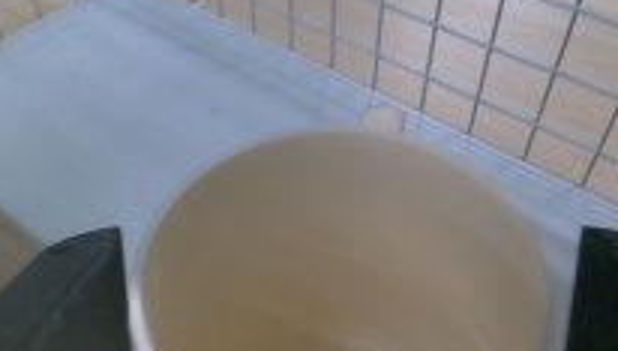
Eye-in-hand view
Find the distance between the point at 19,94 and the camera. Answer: ~31.8 centimetres.
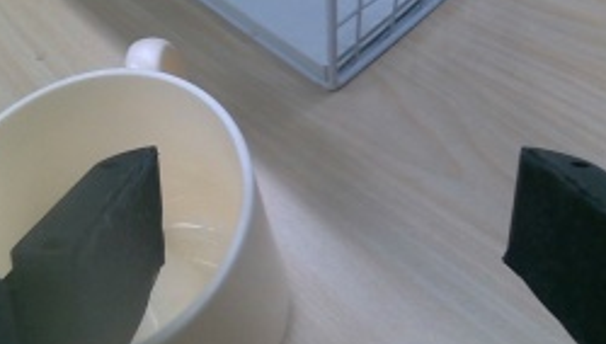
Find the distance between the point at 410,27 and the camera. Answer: ~26.5 centimetres.
